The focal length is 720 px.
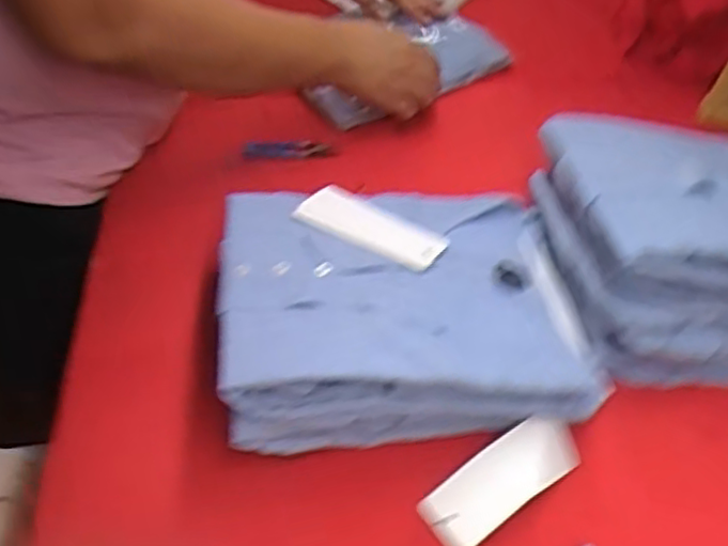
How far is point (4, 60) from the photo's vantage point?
57.0 centimetres

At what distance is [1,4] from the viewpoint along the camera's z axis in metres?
0.53

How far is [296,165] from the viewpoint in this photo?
2.522ft

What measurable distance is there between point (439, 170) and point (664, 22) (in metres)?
0.34

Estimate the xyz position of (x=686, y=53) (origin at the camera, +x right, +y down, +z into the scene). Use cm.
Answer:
(38.6, -26.2, 87.8)

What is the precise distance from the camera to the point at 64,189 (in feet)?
2.16

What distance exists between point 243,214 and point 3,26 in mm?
234

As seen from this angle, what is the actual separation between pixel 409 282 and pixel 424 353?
2.86 inches

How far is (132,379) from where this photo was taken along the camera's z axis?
56.5 centimetres

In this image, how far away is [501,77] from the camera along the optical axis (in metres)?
0.89

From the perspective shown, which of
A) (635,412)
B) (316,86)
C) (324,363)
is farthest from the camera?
(316,86)

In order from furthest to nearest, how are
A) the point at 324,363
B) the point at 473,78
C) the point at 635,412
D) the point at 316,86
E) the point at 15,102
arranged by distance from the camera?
the point at 473,78
the point at 316,86
the point at 15,102
the point at 635,412
the point at 324,363

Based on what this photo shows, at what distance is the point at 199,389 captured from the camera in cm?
55.1

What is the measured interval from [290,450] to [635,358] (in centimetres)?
27.6

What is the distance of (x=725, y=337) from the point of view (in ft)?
1.80

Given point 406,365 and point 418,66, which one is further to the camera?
point 418,66

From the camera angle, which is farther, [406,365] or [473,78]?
[473,78]

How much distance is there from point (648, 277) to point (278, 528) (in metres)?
0.33

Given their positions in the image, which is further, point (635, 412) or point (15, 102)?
point (15, 102)

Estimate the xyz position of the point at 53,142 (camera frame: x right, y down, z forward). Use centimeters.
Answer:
(-27.9, -11.8, 63.6)

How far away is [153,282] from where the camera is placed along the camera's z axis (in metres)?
0.62

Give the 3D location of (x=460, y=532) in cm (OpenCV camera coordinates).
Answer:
(6.3, 17.2, 47.8)

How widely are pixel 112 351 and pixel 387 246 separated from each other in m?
0.24
